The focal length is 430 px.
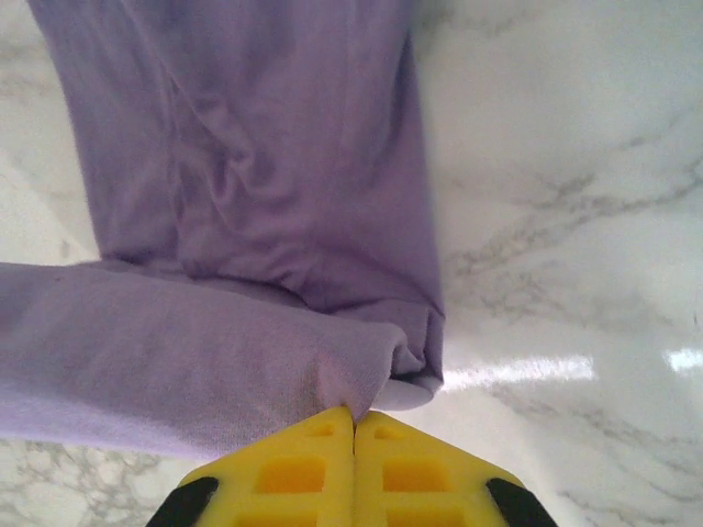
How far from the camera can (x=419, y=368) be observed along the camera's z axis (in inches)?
7.78

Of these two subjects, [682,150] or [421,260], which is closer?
[682,150]

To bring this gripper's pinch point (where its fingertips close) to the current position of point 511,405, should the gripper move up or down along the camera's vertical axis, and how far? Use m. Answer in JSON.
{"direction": "down", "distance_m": 0.034}

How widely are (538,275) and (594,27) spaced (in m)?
0.10

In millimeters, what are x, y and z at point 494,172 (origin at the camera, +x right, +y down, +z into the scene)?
(65, -42, 194)

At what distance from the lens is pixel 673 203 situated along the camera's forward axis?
17.2 cm

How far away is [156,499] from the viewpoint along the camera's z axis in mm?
349

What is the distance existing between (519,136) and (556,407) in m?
0.13

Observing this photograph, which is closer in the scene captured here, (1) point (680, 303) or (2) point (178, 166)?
(1) point (680, 303)

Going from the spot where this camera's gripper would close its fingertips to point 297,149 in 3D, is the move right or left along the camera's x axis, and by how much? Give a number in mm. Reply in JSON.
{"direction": "left", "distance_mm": 29}

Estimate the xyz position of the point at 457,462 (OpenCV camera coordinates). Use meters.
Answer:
(0.017, 0.031, 0.068)

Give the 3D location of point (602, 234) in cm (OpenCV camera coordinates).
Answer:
(10.8, -1.4, 18.4)

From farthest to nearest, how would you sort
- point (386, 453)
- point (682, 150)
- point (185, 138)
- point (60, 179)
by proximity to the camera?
1. point (60, 179)
2. point (185, 138)
3. point (682, 150)
4. point (386, 453)

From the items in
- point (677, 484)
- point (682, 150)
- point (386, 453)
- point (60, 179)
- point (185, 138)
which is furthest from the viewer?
point (60, 179)

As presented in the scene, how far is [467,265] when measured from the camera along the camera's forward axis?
209mm

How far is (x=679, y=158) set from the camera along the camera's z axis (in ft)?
0.55

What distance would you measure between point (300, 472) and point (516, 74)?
17.7cm

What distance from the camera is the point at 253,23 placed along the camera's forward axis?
0.700 ft

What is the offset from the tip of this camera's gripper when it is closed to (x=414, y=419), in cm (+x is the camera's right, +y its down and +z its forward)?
(3.5, 4.9, 14.8)

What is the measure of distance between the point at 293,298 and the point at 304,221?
0.146 ft

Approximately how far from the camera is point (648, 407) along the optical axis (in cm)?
19.4

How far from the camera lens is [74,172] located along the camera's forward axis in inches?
11.48

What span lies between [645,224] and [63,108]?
33.9 cm

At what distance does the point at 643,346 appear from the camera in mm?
189

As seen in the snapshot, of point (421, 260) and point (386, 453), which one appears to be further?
point (421, 260)

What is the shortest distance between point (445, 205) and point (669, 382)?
4.95 inches

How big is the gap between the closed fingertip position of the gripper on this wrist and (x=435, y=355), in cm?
11.8
